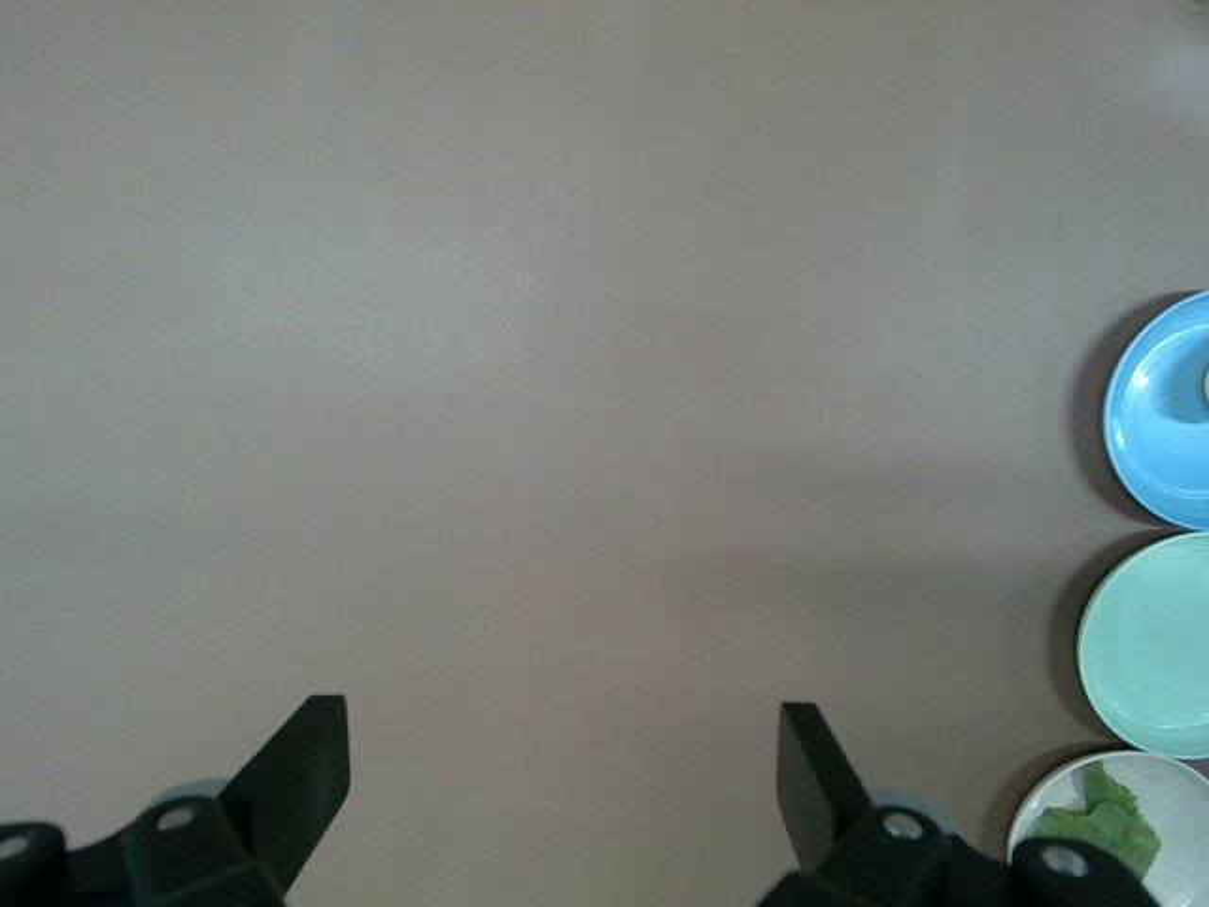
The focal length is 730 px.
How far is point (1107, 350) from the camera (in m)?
0.603
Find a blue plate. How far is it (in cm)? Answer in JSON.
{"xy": [1157, 426], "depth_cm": 59.8}
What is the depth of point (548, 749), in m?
0.646
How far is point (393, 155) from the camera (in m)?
0.591
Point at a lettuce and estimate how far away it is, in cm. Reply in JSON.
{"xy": [1106, 826], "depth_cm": 63.0}
